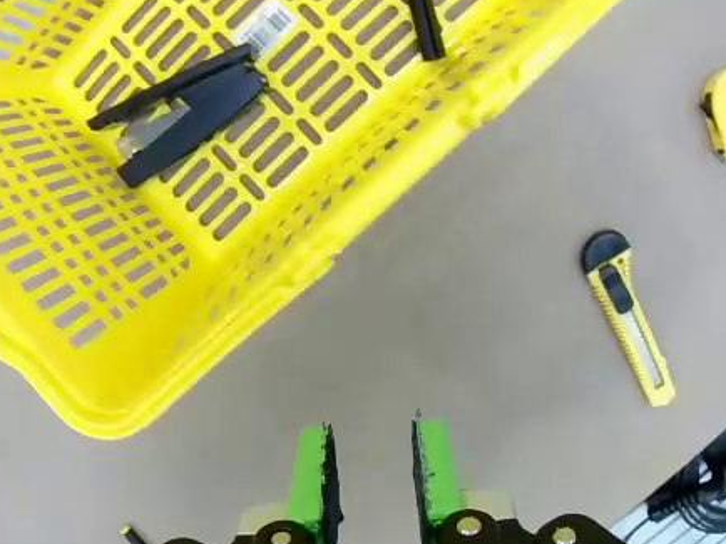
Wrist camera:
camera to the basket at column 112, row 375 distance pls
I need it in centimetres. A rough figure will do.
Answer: Its depth is about 26 centimetres.
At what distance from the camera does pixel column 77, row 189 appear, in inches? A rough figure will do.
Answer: Roughly 13 inches from the viewpoint.
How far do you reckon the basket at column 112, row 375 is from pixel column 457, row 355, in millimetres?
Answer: Close to 245 millimetres.
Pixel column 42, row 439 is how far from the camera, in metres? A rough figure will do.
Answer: Pixel column 42, row 439 sits about 0.46 metres away.
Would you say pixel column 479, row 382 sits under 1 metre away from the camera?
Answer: yes
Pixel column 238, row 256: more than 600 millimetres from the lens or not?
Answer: no
